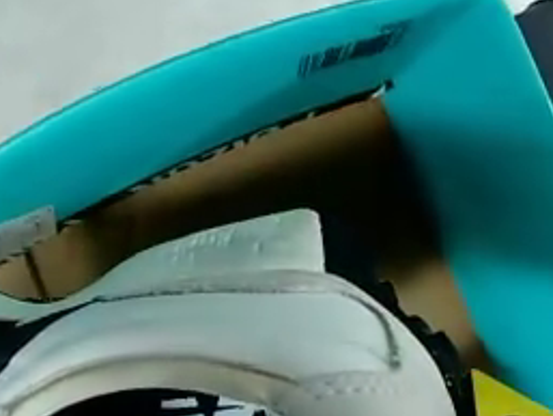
Input: please estimate depth for the point at (x=254, y=95)
Use cm.
Output: 17.6
Input: Determine whether the point at (x=171, y=186) is positioned at a distance of less than 60 cm from the camera.
Output: Yes.
Input: which one is more distant the point at (x=422, y=233) or the point at (x=194, y=18)
Output: point at (x=194, y=18)
Input: What depth would a depth sensor at the camera report for the point at (x=384, y=272), in cm?
Output: 26.8
Input: So how far away from us is the point at (x=194, y=100) in this picture, in cm?
Output: 15.6
